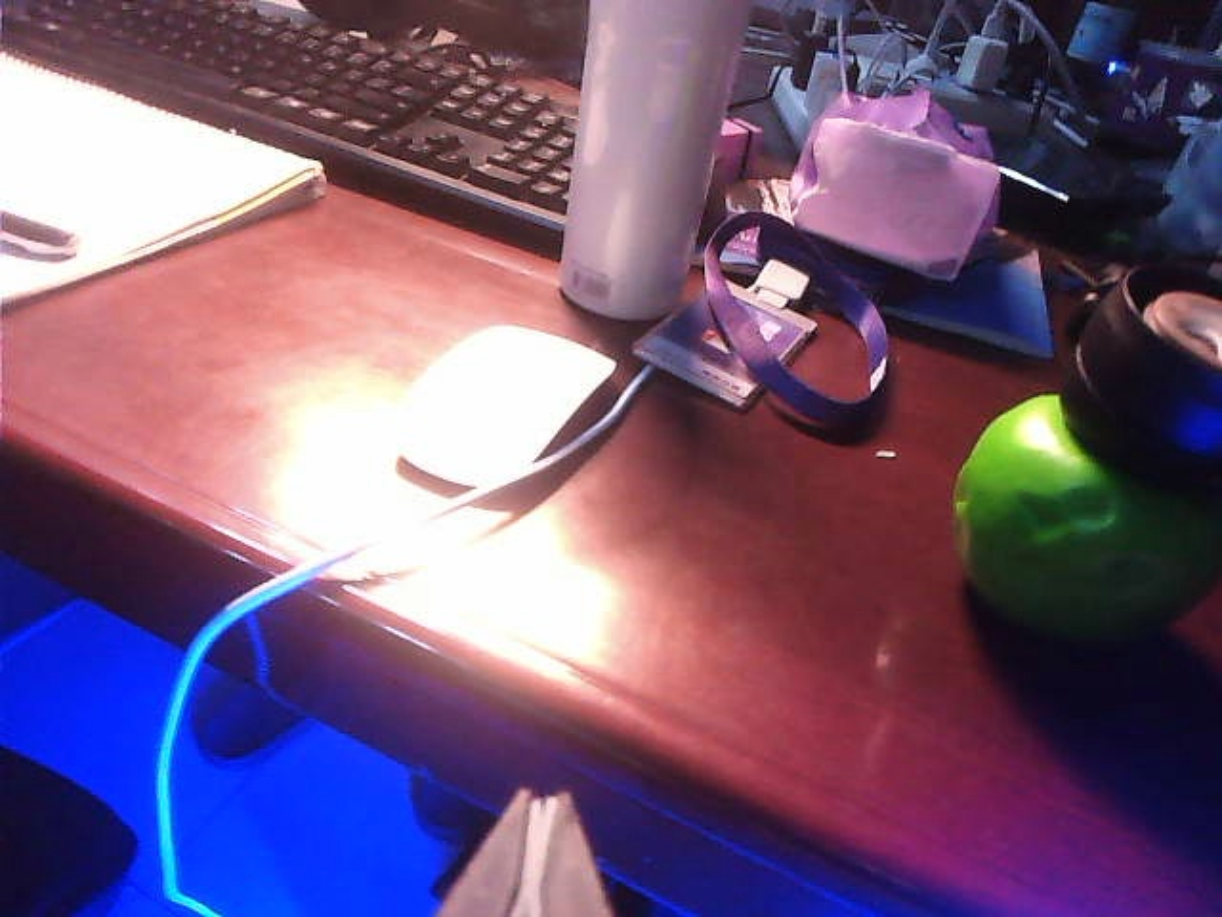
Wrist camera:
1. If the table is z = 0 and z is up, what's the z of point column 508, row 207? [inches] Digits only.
0.6
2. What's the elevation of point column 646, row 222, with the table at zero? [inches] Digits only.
2.0
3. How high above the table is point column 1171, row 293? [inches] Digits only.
4.4
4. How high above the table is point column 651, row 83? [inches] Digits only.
4.3
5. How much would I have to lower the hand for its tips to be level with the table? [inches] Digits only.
4.5
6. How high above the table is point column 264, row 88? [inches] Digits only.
1.0
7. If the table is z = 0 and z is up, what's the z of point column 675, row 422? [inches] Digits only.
0.0
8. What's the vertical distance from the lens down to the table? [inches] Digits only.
7.9
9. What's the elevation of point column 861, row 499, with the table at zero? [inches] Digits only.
0.0
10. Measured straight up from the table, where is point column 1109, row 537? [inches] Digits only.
2.2
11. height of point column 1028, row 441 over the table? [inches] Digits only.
2.5
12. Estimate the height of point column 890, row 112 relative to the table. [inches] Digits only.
3.5
